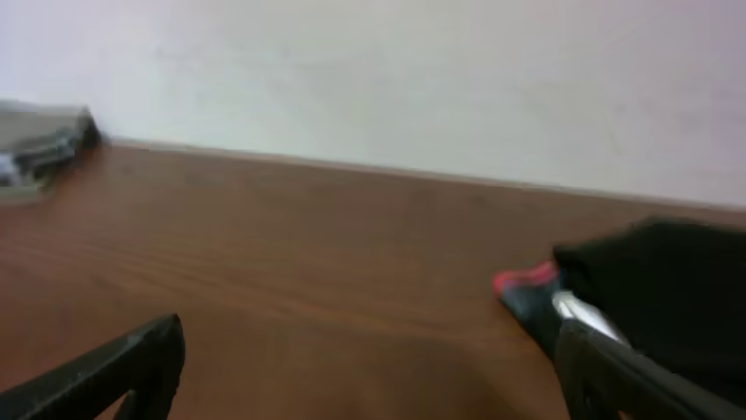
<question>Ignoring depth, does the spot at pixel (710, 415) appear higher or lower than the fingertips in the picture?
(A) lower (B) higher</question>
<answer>(A) lower</answer>
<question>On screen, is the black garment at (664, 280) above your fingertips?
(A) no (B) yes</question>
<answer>(B) yes</answer>
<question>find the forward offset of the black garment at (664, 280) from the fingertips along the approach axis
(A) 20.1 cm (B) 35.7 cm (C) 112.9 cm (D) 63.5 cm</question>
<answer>(A) 20.1 cm</answer>
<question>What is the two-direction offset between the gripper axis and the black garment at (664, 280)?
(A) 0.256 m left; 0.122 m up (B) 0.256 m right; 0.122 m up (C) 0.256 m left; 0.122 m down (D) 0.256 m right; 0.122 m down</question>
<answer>(D) 0.256 m right; 0.122 m down</answer>
